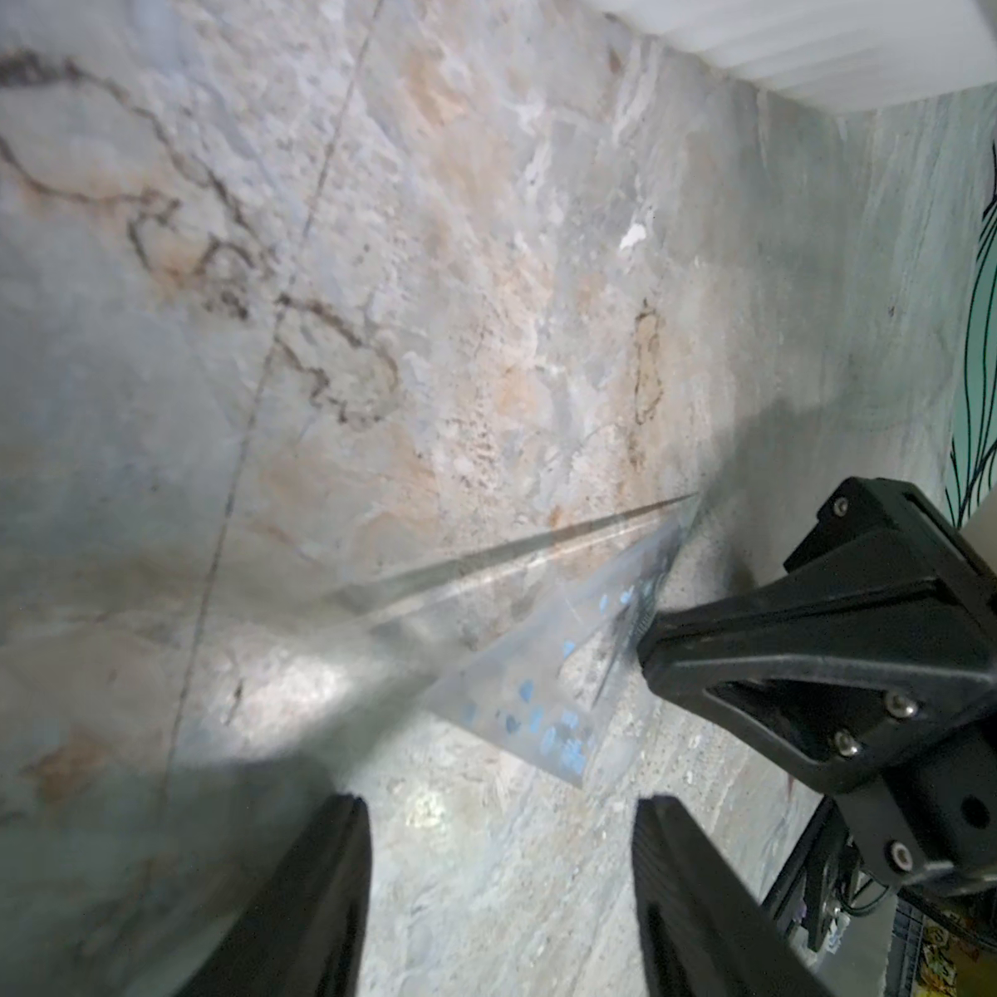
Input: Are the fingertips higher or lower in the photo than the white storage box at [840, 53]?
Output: lower
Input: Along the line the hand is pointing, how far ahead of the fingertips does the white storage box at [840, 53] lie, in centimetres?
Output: 9 centimeters
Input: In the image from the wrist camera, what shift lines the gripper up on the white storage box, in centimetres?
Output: right by 7 centimeters, up by 12 centimeters
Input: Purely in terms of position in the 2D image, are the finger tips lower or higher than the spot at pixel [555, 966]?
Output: higher
